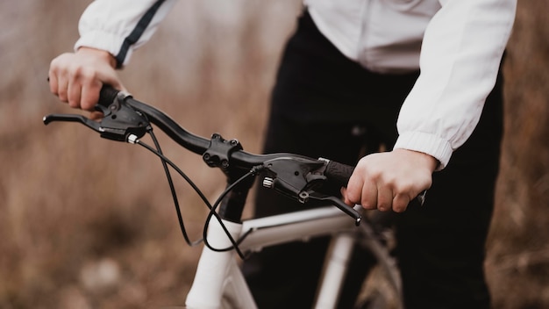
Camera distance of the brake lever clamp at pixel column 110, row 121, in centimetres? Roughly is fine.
123 centimetres.
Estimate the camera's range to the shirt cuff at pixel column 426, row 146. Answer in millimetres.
The shirt cuff at pixel column 426, row 146 sits about 1128 millimetres away.
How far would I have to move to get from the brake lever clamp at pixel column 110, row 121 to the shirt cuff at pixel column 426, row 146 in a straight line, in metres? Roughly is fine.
About 0.44 metres apart.
